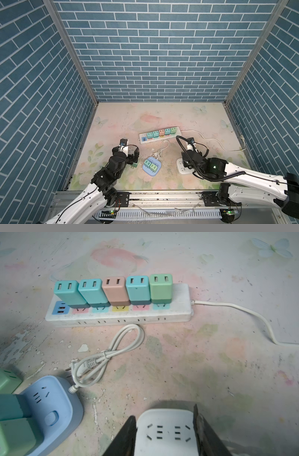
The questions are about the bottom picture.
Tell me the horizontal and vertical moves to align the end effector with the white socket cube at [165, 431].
0.4 centimetres to the right, 8.9 centimetres down.

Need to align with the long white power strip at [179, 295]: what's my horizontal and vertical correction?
3.6 centimetres to the right, 6.1 centimetres up.

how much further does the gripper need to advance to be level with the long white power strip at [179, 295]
22.3 centimetres.

